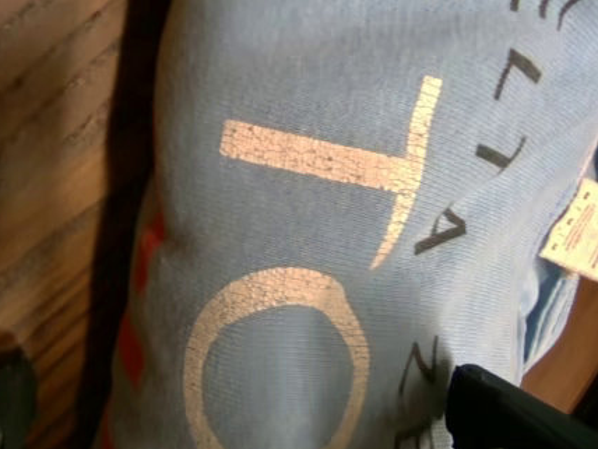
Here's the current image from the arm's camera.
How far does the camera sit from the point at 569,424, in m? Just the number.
0.073
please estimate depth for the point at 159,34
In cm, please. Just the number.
8.8
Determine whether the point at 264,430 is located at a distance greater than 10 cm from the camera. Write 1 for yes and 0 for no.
0
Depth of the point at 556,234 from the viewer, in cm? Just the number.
14.5
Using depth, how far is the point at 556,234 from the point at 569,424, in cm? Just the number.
8.5
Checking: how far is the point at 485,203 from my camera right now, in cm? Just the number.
9.8
